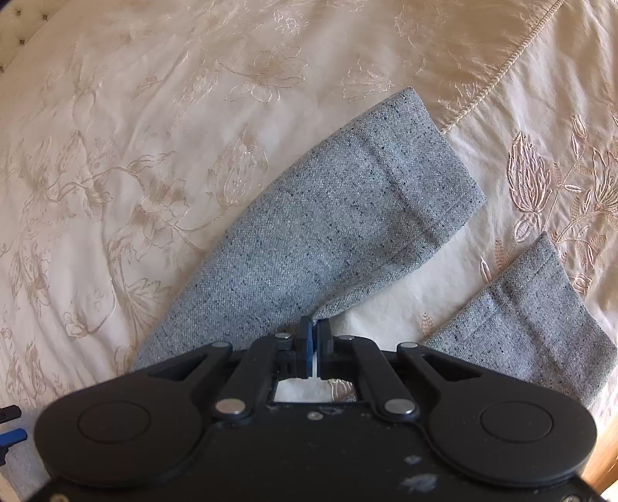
Tell me the distance from the camera to the point at 552,224.
Answer:
~16.0 centimeters.
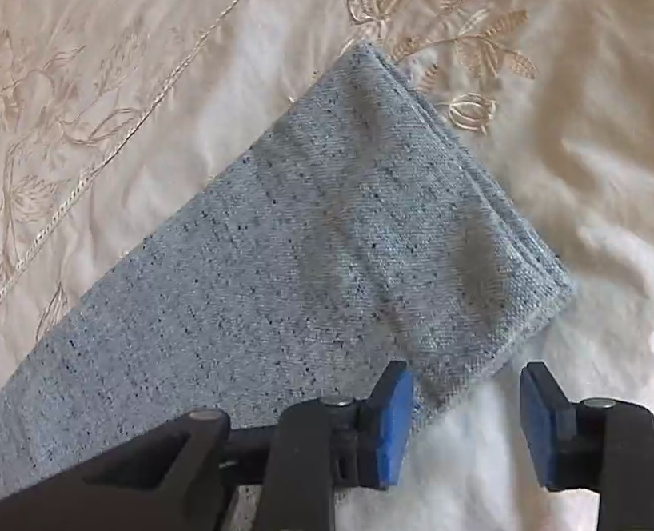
Tell me the distance from the camera to the point at 570,76.
Answer:
~18.7 centimeters.
